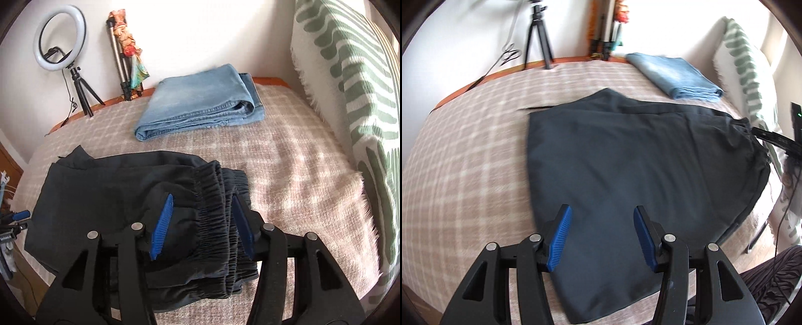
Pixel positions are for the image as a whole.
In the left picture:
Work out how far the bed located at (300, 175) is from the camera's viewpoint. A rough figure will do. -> 212mm
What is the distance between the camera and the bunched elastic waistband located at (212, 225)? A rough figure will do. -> 136mm
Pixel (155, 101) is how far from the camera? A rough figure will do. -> 350mm
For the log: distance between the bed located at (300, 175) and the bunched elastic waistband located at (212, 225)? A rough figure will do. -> 171mm
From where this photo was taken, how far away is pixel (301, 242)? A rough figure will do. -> 63mm
